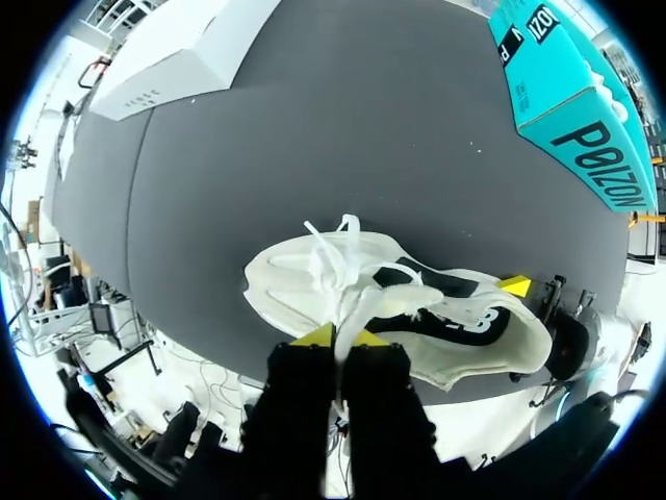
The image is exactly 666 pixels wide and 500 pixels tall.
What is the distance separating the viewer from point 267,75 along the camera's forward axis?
21.2 cm

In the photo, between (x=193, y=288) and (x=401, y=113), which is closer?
(x=401, y=113)

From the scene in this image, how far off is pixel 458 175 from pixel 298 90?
8.29 inches

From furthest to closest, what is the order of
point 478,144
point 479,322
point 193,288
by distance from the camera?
point 193,288, point 478,144, point 479,322

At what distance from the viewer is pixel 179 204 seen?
0.777 feet

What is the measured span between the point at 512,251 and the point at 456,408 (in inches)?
60.12

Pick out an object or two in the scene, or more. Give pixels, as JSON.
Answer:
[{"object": "thin white tongue", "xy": [359, 306]}]

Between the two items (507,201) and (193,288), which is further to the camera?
(193,288)

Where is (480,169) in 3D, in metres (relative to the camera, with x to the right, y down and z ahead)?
(0.166, -0.088, 0.204)

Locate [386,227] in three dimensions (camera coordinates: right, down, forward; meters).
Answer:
(0.050, -0.018, 0.219)

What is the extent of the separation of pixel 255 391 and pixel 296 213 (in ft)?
2.93

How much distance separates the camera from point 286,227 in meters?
0.23

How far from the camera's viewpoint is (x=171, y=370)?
1184 millimetres

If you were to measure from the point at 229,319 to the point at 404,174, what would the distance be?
0.27 metres

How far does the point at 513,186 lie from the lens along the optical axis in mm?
201

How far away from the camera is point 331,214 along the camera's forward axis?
0.22m

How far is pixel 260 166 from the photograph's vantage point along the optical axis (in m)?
0.22

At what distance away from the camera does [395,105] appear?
0.675ft
